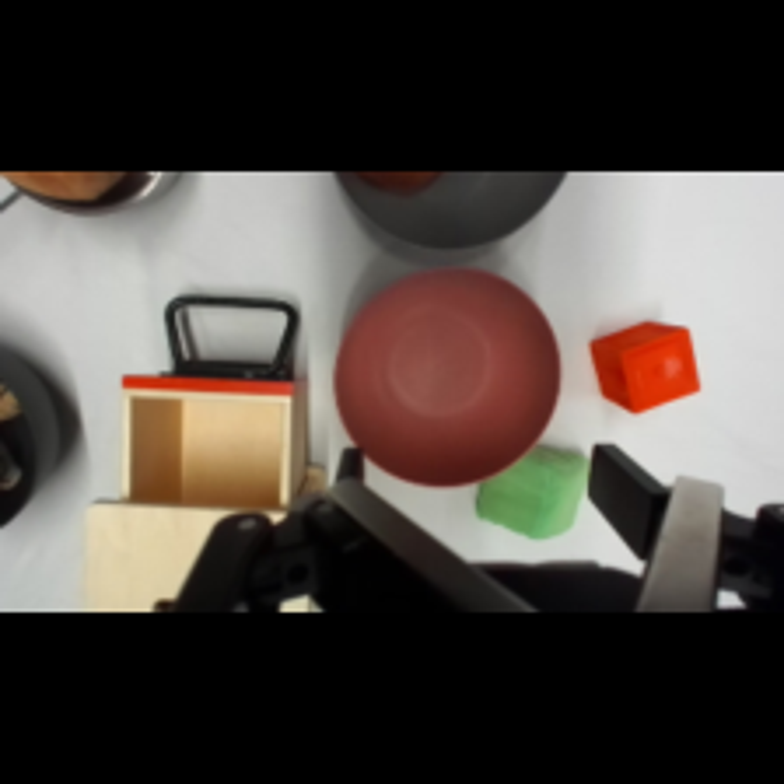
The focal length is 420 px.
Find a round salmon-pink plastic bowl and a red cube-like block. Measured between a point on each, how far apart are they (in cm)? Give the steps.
Round salmon-pink plastic bowl: at (446, 376), depth: about 38.3 cm
Red cube-like block: at (642, 369), depth: about 33.6 cm
Gap across the image: about 15.0 cm
Depth gap = 38.3 - 33.6 = 4.7 cm
Distance = sqrt(gap across the image^2 + depth gap^2) = sqrt(15.0^2 + 4.7^2) = 15.7 cm
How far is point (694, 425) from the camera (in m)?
0.41
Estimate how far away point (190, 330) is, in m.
0.36
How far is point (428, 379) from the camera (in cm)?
38.4
